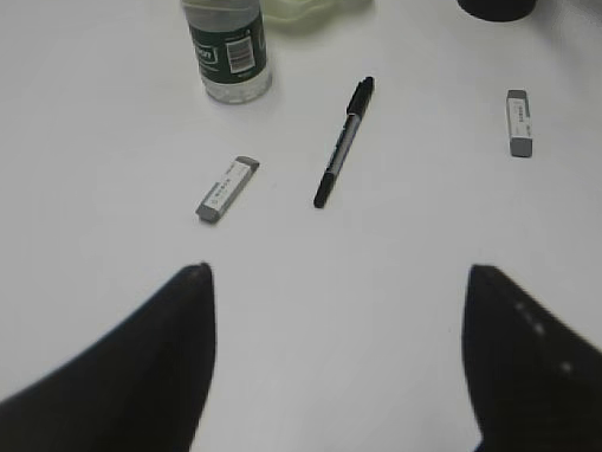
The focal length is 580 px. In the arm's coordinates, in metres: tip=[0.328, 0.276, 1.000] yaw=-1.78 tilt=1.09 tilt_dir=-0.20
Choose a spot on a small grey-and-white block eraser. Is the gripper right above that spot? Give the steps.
Small grey-and-white block eraser: at (517, 103)
Going straight down, the gripper lands: below the image
Error right in the image ≈ 0.148 m
Error up in the image ≈ 0.287 m
Image right, in the arm's axes = (cos(yaw), sin(yaw)) = (cos(-1.78), sin(-1.78)) = (-0.208, -0.978)
Image up, in the arm's axes = (-sin(yaw), cos(yaw)) = (0.978, -0.208)
Move = error right × image right + error up × image up = 0.148 × (-0.208, -0.978) + 0.287 × (0.978, -0.208) = (0.250, -0.204) m
Target = tip + move = (0.328, 0.276) + (0.250, -0.204) = (0.578, 0.072) m
Distance to move = √(0.250² + (-0.204)²) = 0.323 m
Lined up (within 0.02 m)? 0.323 ≥ 0.02, so no
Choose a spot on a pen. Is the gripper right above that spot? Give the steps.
Pen: at (356, 107)
Going straight down, the gripper lands: below the image
Error right in the image ≈ 0.018 m
Error up in the image ≈ 0.288 m
Image right, in the arm's axes = (cos(yaw), sin(yaw)) = (cos(-1.78), sin(-1.78)) = (-0.208, -0.978)
Image up, in the arm's axes = (-sin(yaw), cos(yaw)) = (0.978, -0.208)
Move = error right × image right + error up × image up = 0.018 × (-0.208, -0.978) + 0.288 × (0.978, -0.208) = (0.278, -0.078) m
Target = tip + move = (0.328, 0.276) + (0.278, -0.078) = (0.606, 0.198) m
Distance to move = √(0.278² + (-0.078)²) = 0.289 m
Lined up (within 0.02 m)? 0.289 ≥ 0.02, so no
